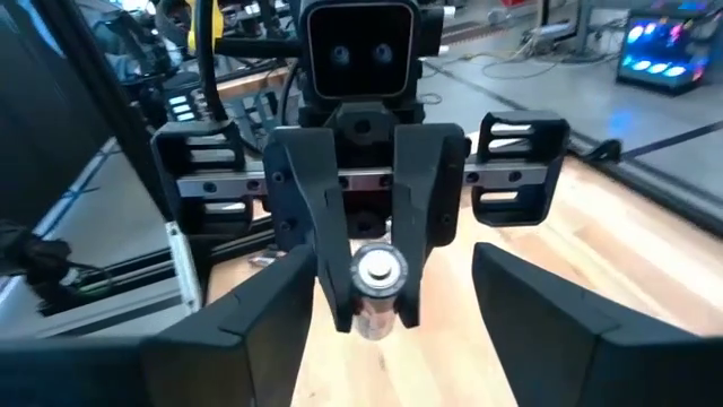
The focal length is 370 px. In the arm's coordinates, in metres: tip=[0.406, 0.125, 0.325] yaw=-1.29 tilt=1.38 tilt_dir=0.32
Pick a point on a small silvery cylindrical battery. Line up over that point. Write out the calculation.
Small silvery cylindrical battery: pixel (380, 269)
Spot straight below the gripper: (397, 271)
Offset right in the image ≈ -0.003 m
Offset up in the image ≈ -0.017 m
Image right, in the arm's axes = (cos(yaw), sin(yaw)) = (cos(-1.29), sin(-1.29)) = (0.277, -0.961)
Image up, in the arm's axes = (-sin(yaw), cos(yaw)) = (0.961, 0.277)
Move = offset right × image right + offset up × image up = -0.003 × (0.277, -0.961) + (-0.017) × (0.961, 0.277) = (-0.017, -0.002) m
Goal = tip + move = (0.406, 0.125) + (-0.017, -0.002) = (0.389, 0.123) m
Distance to move = √((-0.017)² + (-0.002)²) = 0.017 m
Lined up already (within 0.02 m)? 0.017 < 0.02, so yes
